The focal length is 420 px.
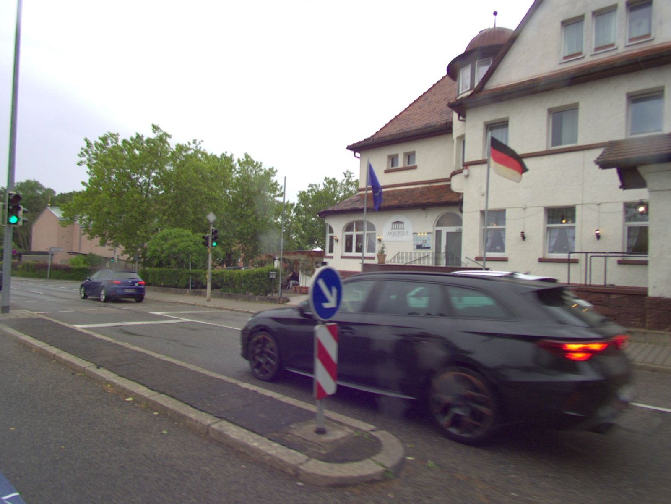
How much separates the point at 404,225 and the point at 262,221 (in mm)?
23947

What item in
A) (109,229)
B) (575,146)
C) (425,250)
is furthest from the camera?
(109,229)

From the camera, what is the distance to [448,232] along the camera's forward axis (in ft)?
61.0

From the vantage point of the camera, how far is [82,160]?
28.6 m

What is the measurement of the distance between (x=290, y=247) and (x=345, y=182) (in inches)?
750

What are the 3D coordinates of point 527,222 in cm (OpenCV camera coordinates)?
(703, -105, 1593)

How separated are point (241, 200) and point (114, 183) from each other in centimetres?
1302

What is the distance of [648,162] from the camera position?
9.71 metres

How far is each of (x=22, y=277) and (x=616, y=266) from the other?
5750 cm

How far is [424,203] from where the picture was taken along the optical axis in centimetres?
1890

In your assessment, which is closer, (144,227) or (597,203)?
(597,203)

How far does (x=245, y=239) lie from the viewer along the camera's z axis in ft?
112

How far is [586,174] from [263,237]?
25.4 meters

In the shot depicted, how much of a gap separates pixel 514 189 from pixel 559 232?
2.15 meters

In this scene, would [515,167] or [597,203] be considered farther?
[597,203]

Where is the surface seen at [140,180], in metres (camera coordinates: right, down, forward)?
(-15.61, -5.52, 32.53)

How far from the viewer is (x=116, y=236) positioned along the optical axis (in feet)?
97.5

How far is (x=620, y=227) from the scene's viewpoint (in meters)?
14.1

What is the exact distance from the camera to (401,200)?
67.2 ft

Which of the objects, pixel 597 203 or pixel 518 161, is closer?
pixel 518 161

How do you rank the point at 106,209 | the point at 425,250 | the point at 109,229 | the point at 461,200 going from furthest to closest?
the point at 109,229, the point at 106,209, the point at 425,250, the point at 461,200

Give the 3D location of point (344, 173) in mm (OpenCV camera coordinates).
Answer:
(1122, -10172, 56153)

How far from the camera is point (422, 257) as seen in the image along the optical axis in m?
19.3
